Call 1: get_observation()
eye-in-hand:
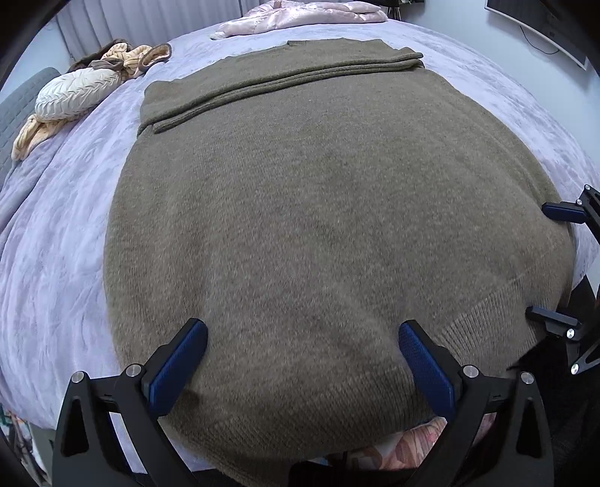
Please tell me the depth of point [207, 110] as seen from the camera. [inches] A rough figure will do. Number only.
8
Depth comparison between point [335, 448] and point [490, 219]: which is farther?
point [490, 219]
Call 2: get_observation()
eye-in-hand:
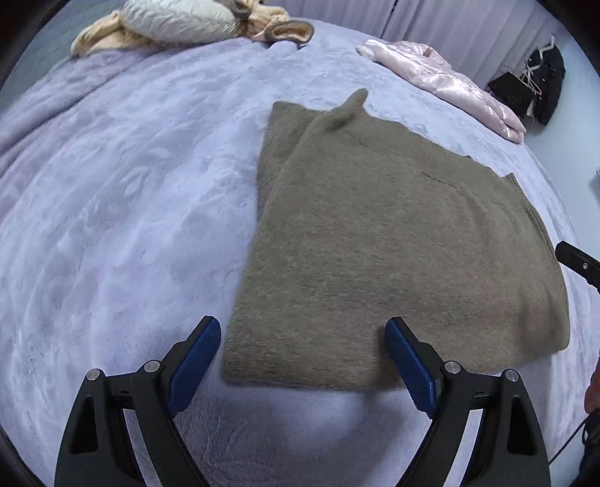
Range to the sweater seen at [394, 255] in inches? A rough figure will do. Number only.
6
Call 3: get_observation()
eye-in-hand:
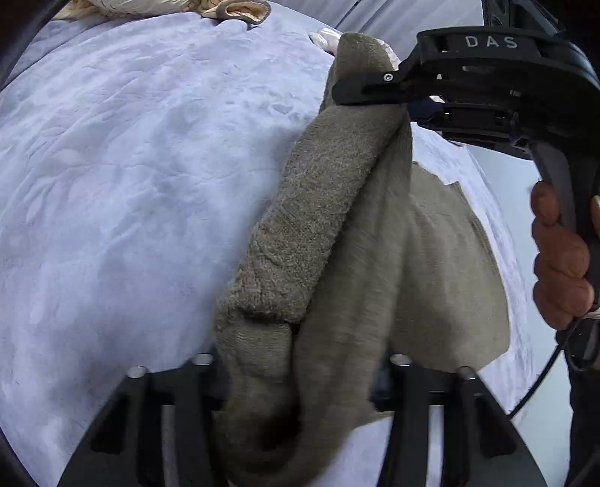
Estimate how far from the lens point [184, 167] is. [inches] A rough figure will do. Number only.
5
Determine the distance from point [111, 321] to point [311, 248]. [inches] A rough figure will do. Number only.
4
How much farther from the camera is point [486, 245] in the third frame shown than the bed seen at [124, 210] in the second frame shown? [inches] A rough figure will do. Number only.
7
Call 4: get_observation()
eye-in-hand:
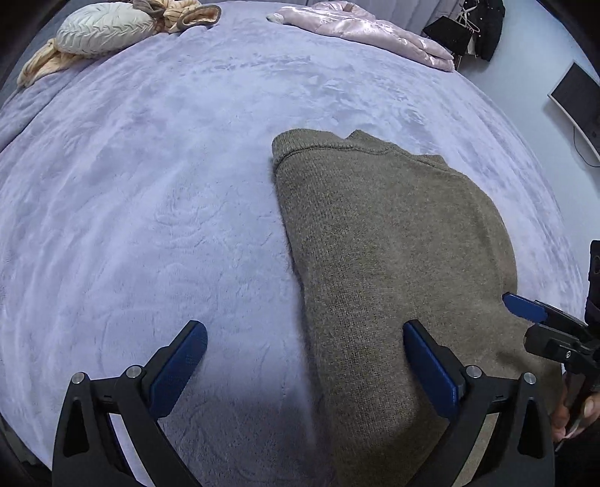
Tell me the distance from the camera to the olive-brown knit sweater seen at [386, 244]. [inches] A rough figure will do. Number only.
4
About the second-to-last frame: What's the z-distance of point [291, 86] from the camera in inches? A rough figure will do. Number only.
9
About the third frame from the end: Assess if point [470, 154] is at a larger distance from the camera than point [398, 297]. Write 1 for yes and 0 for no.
1
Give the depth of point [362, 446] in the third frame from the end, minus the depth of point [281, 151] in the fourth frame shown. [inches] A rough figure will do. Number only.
-2
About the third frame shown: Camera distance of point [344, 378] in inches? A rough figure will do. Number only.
3
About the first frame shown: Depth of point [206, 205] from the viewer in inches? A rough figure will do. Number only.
5
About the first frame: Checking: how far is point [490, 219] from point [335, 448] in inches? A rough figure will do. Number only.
6
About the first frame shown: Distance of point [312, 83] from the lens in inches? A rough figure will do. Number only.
8
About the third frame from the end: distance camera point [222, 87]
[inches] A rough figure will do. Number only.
9
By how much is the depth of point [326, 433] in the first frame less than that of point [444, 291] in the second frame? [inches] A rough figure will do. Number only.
3
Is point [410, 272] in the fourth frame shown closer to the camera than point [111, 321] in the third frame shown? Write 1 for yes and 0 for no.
0
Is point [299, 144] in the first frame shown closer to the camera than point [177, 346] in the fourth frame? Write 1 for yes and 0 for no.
0
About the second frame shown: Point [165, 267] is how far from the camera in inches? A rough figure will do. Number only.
5
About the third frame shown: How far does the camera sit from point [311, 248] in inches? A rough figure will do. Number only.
4
